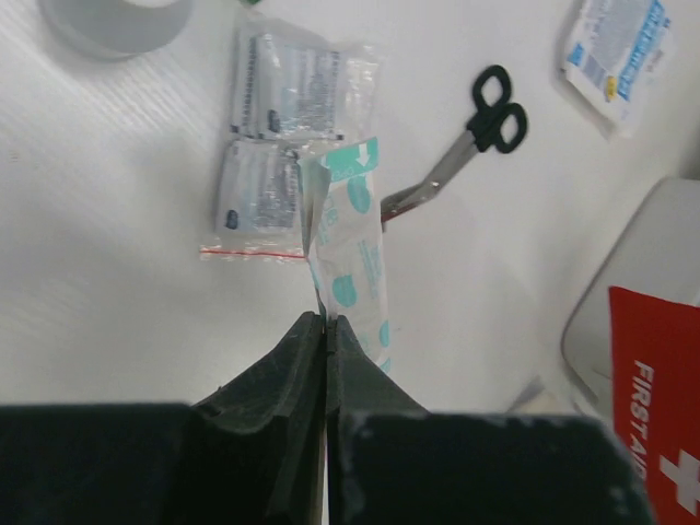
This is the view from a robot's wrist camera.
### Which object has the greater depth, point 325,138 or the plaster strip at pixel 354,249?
The farther one is point 325,138.

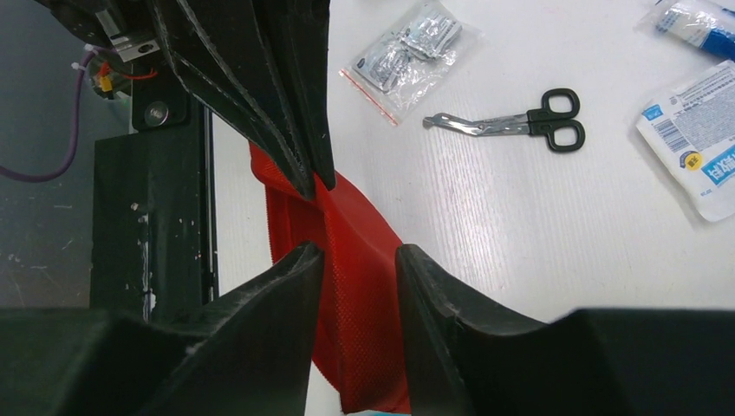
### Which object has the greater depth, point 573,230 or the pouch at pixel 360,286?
The farther one is point 573,230.

